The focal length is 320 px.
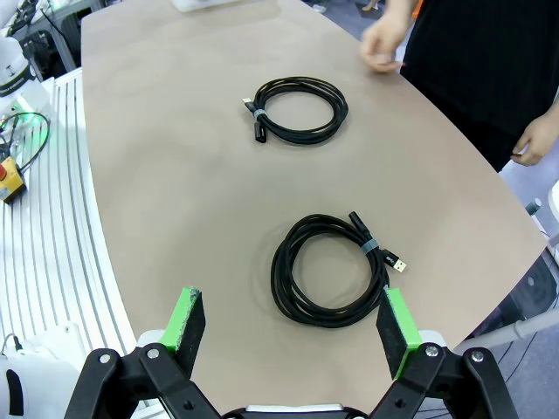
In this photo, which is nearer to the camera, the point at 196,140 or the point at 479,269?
the point at 479,269

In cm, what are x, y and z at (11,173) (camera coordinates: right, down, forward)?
(-61.9, -9.9, 52.9)

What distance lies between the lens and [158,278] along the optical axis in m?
0.351

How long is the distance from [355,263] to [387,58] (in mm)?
400

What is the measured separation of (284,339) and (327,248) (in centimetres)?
12.1

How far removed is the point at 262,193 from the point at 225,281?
0.128 m

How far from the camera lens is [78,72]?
0.808 metres

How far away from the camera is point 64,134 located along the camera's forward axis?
2.163 ft

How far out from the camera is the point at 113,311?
0.462 m

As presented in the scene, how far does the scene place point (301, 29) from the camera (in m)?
0.642

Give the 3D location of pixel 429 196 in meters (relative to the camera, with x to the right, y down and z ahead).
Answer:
(0.216, -0.028, 0.423)

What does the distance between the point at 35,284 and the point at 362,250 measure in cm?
59.3

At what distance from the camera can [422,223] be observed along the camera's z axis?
1.315 feet

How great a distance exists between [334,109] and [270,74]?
151 millimetres

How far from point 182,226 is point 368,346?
10.45 inches

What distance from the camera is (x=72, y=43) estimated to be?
1667mm

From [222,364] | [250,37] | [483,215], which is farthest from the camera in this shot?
[250,37]

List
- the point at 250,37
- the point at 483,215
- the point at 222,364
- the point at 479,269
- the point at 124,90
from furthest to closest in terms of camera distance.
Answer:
the point at 250,37
the point at 124,90
the point at 483,215
the point at 479,269
the point at 222,364

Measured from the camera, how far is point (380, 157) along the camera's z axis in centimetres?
45.3

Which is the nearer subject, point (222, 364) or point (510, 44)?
point (222, 364)

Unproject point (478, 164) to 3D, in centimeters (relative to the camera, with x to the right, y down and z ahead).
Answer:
(33.9, -8.9, 46.3)

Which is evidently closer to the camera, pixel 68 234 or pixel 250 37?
pixel 68 234

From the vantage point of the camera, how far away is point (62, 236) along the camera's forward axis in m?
0.523
